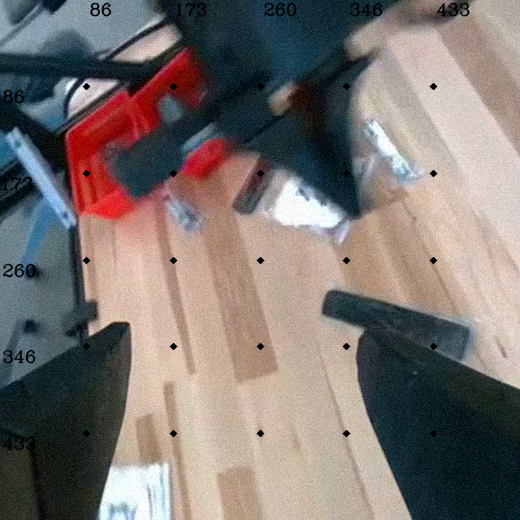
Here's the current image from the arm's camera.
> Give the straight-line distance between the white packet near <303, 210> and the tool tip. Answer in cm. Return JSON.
{"estimate_cm": 37.8}
